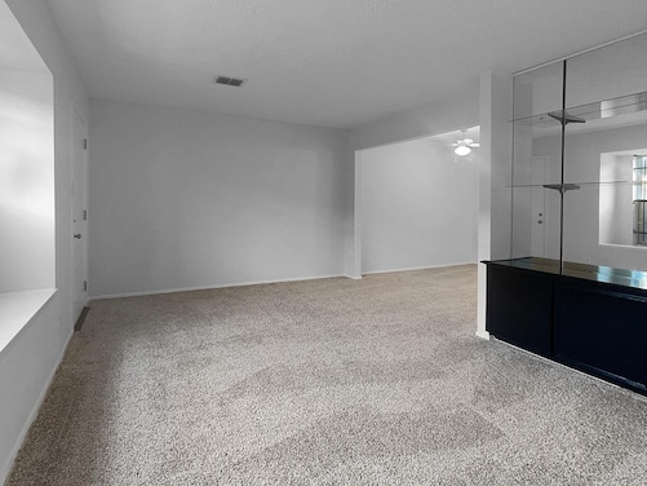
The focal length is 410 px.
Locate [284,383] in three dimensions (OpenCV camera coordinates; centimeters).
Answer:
(-27, 97, 282)

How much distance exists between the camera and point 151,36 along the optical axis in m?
3.24

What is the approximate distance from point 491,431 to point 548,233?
217 cm

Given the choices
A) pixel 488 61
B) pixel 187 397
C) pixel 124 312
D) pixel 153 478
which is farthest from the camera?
pixel 124 312

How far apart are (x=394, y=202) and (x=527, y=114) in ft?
12.1

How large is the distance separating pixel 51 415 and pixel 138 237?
11.2 feet

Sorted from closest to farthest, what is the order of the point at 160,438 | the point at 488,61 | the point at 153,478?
the point at 153,478, the point at 160,438, the point at 488,61

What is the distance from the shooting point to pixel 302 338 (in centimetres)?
379

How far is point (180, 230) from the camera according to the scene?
5748 mm

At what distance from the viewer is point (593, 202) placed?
131 inches

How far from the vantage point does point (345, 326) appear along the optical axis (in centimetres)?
416

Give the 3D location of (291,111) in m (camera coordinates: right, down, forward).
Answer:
(-0.45, -1.82, 5.74)

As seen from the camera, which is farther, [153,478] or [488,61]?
[488,61]

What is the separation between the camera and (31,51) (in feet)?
7.73

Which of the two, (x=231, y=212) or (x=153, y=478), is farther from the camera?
(x=231, y=212)

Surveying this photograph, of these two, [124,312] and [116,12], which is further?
[124,312]

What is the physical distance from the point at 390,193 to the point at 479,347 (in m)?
4.36

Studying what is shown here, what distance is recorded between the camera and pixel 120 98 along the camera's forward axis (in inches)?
203

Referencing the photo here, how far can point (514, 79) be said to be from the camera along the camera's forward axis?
12.9ft

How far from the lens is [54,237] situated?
2.76 m

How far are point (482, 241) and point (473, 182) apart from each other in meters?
4.98

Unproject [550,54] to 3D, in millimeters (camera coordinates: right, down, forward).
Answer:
(1888, -1560, 3478)

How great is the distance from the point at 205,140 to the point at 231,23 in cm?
301
